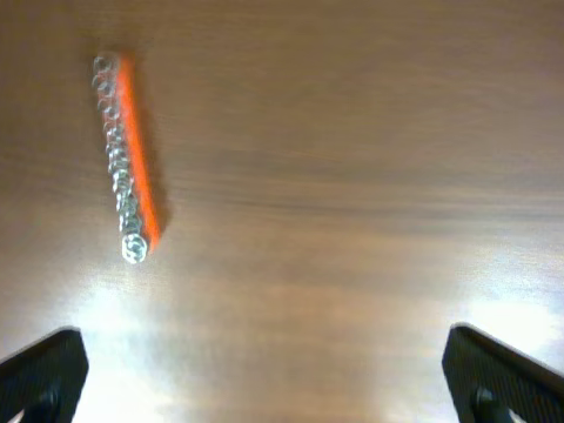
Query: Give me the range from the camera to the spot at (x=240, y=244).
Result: 251 mm
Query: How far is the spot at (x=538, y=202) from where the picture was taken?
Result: 232 mm
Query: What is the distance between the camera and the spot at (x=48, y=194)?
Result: 242 mm
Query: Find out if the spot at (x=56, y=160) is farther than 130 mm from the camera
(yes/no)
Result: yes
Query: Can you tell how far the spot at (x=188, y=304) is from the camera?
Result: 273 mm
